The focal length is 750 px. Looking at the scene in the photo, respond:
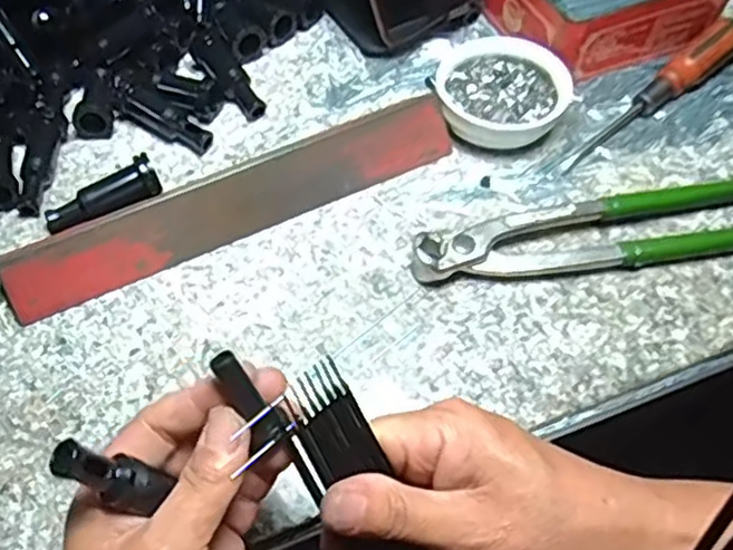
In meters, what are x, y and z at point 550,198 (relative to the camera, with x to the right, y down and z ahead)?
(0.099, -0.042, 0.441)

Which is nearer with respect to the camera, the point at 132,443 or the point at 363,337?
the point at 132,443

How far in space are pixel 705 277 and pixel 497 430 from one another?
0.19m

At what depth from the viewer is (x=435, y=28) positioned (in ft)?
1.66

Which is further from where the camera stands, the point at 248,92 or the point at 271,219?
the point at 248,92

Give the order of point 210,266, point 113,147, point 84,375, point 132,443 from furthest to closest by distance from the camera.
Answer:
point 113,147, point 210,266, point 84,375, point 132,443

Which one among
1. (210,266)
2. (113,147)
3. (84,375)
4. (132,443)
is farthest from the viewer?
(113,147)

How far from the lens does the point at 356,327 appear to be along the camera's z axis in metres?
0.39

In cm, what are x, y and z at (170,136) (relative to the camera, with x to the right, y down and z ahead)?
(-11.9, -8.4, 44.8)

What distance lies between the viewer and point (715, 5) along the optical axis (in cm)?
48.5

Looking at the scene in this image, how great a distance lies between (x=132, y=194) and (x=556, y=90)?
25.1 centimetres

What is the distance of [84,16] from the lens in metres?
0.45

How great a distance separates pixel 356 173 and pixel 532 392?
15.4 cm

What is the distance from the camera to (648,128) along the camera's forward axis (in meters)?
0.48

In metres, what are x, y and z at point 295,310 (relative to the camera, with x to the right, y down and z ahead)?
(-0.037, 0.019, 0.388)

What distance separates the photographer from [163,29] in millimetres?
463

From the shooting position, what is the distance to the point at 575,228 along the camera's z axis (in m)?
0.43

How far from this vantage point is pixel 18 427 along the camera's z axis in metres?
0.34

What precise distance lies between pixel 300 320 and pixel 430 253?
76mm

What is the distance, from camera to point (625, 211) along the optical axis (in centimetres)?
42.8

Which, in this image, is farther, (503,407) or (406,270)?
(406,270)

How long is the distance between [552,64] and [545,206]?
9.1cm

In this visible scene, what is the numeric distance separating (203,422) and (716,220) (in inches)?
12.28
